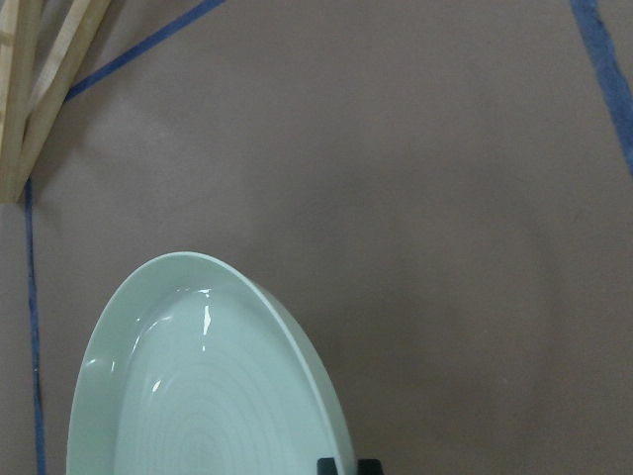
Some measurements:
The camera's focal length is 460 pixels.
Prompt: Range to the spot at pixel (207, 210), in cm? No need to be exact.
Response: Around 29cm.

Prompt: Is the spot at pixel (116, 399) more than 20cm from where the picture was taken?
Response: Yes.

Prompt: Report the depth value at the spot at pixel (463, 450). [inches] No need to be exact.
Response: Around 8in.

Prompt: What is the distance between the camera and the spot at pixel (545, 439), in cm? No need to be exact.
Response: Around 19cm.

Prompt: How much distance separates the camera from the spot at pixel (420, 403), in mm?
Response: Around 218mm.

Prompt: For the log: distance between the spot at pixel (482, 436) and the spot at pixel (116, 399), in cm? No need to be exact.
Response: Around 20cm.

